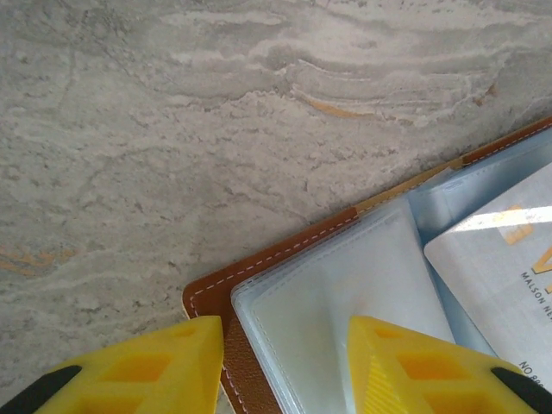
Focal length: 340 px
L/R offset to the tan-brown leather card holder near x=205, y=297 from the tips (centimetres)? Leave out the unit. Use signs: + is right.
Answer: -2
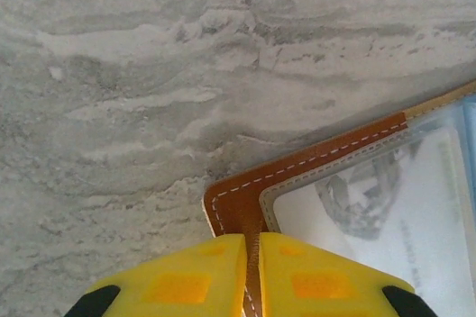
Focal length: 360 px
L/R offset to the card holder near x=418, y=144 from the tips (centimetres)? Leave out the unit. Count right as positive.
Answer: +5
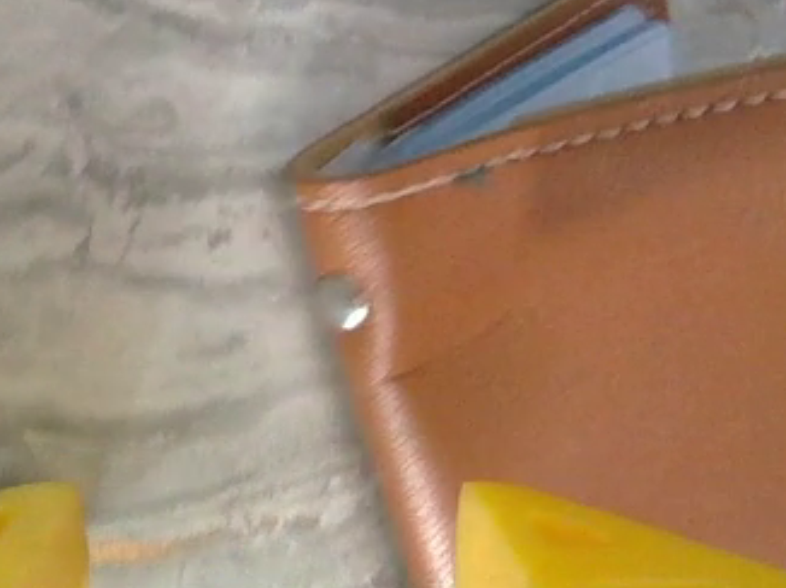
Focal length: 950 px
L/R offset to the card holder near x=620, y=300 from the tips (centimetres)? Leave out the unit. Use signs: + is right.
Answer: +4
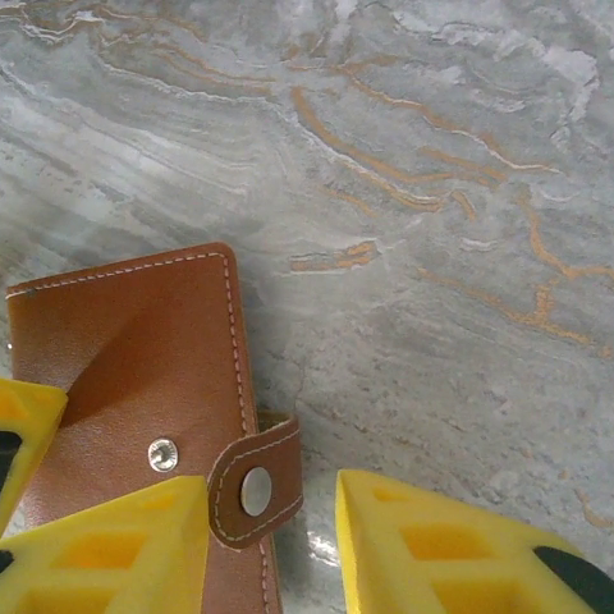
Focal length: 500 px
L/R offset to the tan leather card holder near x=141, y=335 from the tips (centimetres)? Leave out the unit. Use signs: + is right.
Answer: -3
